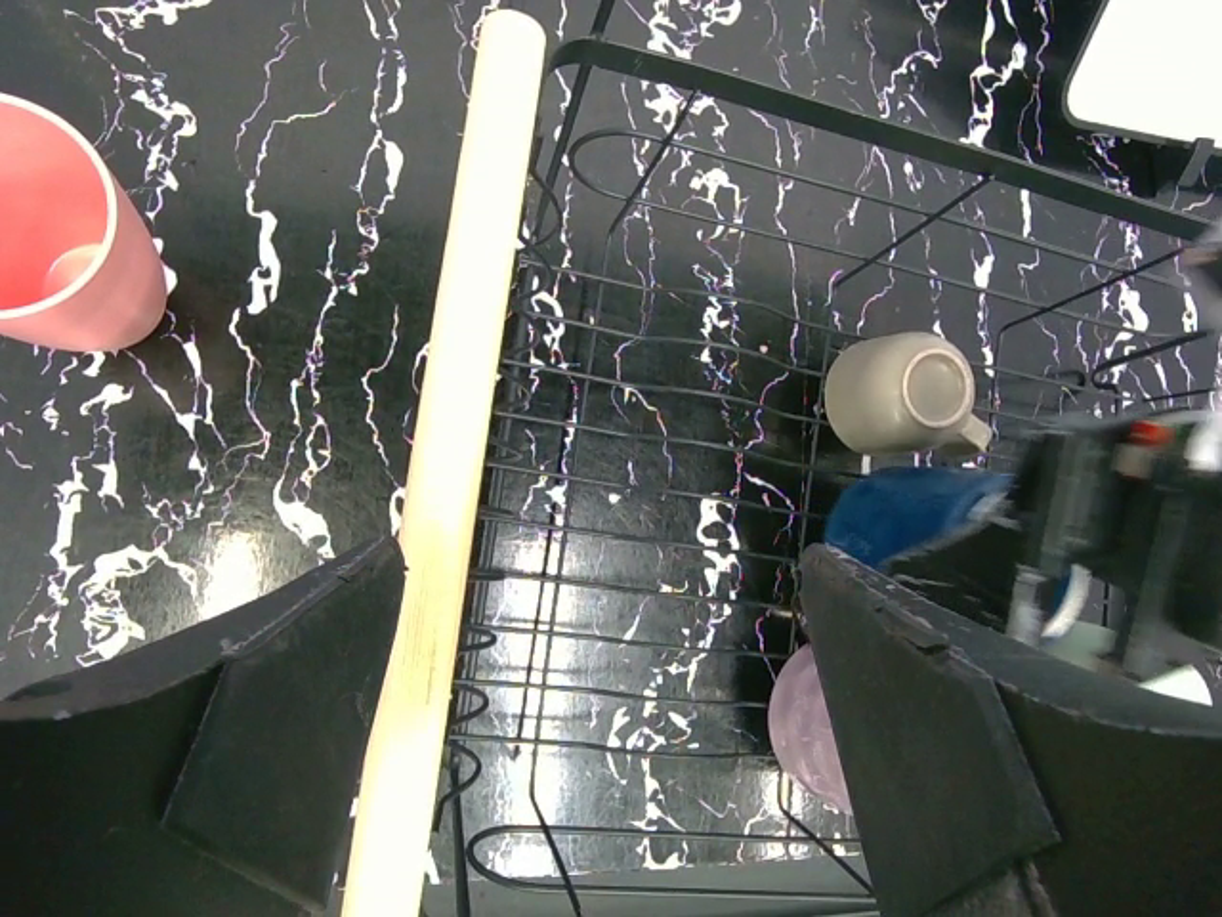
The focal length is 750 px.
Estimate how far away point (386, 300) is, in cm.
38.0
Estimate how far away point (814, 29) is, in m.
0.462
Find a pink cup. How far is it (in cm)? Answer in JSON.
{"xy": [83, 277], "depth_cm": 25.5}
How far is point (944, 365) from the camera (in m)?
0.371
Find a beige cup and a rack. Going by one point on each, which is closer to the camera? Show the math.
Beige cup: pixel (898, 390), depth ≈ 36.6 cm
Rack: pixel (697, 276), depth ≈ 42.7 cm
Compare the depths: 36.6 < 42.7
Answer: beige cup
